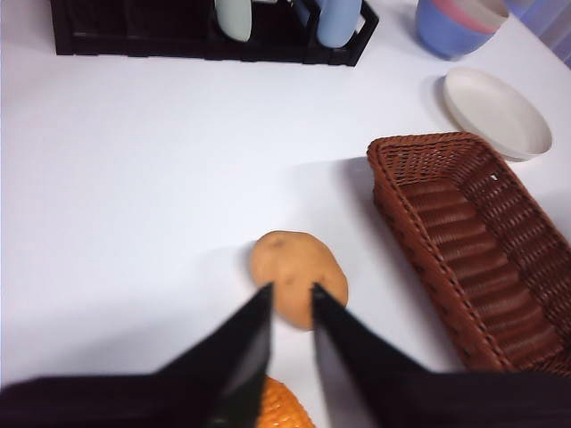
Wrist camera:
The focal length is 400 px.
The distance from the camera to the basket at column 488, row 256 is 44 cm.
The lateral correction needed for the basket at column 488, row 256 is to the right.
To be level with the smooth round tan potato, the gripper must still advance 16 cm.
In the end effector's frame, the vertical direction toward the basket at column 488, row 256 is down.
